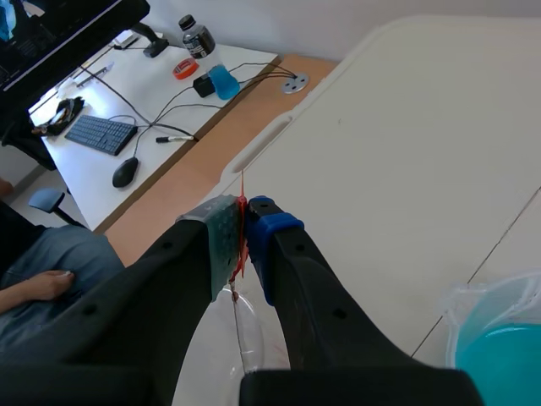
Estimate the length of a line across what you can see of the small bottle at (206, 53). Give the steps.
True size: about 22.2 cm
Edge pixels: (183, 18), (234, 95)
Size in pixels = sqrt((234 - 183)^2 + (95 - 18)^2) = 92 px
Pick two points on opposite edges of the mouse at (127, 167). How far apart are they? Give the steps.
True size: about 10.1 cm
Edge pixels: (117, 188), (133, 156)
Size in pixels = sqrt((133 - 117)^2 + (188 - 156)^2) = 36 px
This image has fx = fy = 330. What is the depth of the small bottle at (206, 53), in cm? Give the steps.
Depth = focal length * true size / size in pixels = 330 * 22.2 / 92 = 79.6 cm
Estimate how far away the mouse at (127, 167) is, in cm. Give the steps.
Depth = focal length * true size / size in pixels = 330 * 10.1 / 36 = 92.6 cm
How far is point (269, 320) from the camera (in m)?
0.28
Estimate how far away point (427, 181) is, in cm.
29.9
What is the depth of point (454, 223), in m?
0.27
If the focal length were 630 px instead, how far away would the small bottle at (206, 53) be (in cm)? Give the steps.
Depth = focal length * true size / size in pixels = 630 * 22.2 / 92 = 152.0 cm
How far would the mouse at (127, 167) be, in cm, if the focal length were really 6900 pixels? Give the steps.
Depth = focal length * true size / size in pixels = 6900 * 10.1 / 36 = 1935.8 cm
